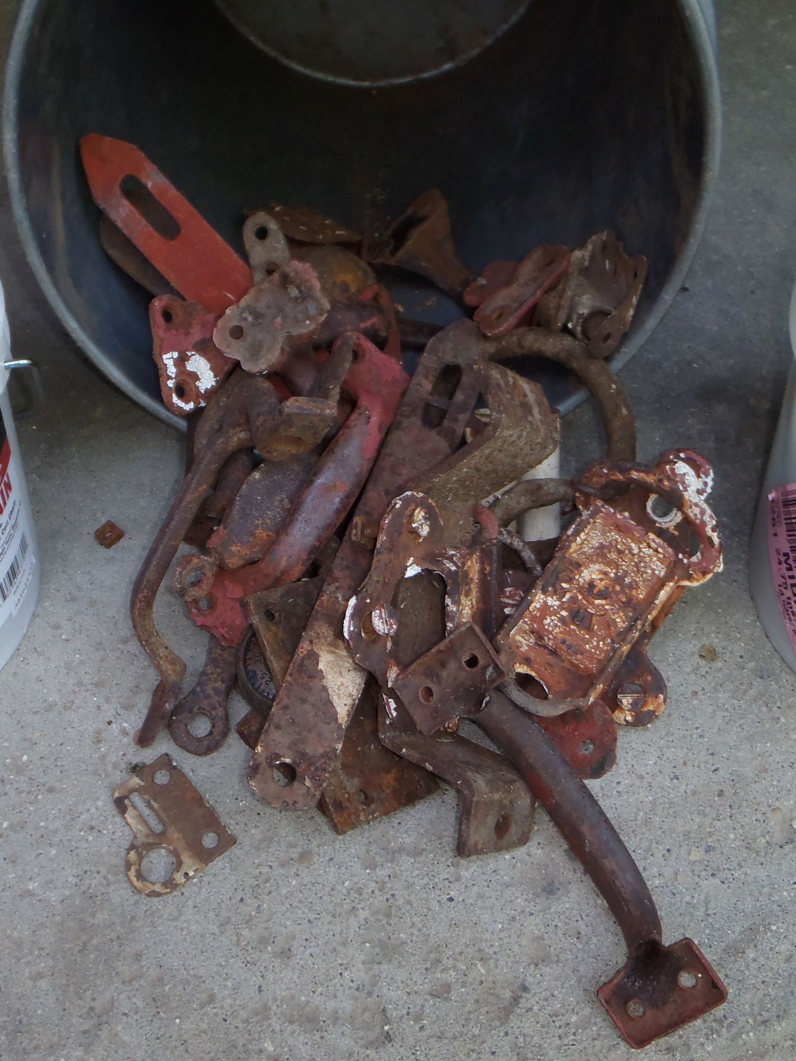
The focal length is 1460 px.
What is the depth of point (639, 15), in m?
0.791
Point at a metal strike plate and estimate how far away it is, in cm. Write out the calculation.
Pixel: (175, 823)
Edge pixels: (150, 763), (184, 883)
Span in pixels = √((184 - 150)² + (883 - 763)²) = 125 px
Physical span ≈ 6.2 cm
Depth = focal length × physical span / span in pixels = 1460 × 6.2 / 125 = 72.4 cm
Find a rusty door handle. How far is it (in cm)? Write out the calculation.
Pixel: (619, 883)
Edge pixels: (498, 692), (685, 1023)
Span in pixels = √((685 - 498)² + (1023 - 692)²) = 380 px
Physical span ≈ 18.4 cm
Depth = focal length × physical span / span in pixels = 1460 × 18.4 / 380 = 70.7 cm
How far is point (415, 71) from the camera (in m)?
0.931
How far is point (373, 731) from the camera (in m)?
0.740
